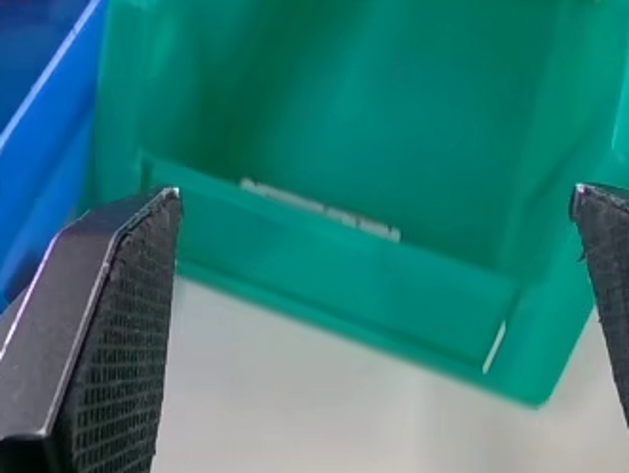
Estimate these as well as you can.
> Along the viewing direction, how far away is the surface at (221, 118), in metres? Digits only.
0.229
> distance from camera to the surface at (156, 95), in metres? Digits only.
0.180
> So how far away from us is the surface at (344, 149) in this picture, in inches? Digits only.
9.2
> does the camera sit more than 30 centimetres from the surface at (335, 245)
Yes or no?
No.
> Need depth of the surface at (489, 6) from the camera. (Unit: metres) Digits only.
0.265
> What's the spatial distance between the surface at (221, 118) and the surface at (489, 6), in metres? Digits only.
0.108
